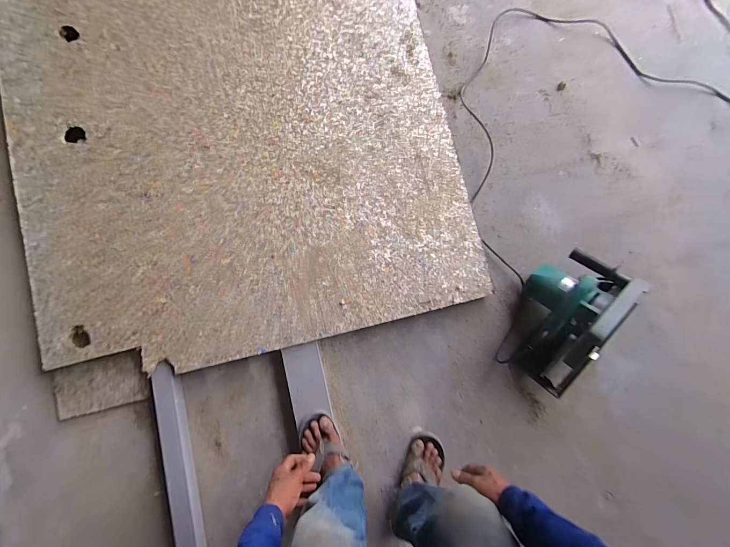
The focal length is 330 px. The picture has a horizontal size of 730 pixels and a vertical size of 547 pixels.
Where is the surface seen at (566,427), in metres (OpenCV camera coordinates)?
(0.616, 0.471, 0.998)

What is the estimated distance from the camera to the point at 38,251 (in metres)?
0.828

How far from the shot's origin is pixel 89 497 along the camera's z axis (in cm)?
84.6

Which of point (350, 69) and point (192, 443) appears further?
point (350, 69)

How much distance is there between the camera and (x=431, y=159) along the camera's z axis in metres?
1.003

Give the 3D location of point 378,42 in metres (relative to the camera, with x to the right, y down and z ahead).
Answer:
(0.042, -0.716, 1.009)

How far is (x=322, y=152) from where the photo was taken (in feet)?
3.084

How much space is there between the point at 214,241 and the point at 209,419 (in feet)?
1.598

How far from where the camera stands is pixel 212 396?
2.946ft

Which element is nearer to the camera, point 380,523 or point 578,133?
point 380,523

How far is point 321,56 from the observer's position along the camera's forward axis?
0.963 m

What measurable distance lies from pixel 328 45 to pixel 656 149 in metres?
1.142

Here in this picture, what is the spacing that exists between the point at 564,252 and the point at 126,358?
4.285 ft

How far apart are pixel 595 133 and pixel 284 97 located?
101.8 cm

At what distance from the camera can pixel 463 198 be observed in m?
1.010

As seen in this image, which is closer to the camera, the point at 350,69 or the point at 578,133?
the point at 350,69

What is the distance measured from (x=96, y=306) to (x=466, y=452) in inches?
42.61

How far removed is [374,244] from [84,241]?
2.501 feet

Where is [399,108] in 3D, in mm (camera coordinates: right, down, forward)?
(105, -507, 1000)

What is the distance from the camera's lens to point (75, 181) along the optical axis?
85.1 centimetres

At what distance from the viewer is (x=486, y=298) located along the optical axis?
101.0cm
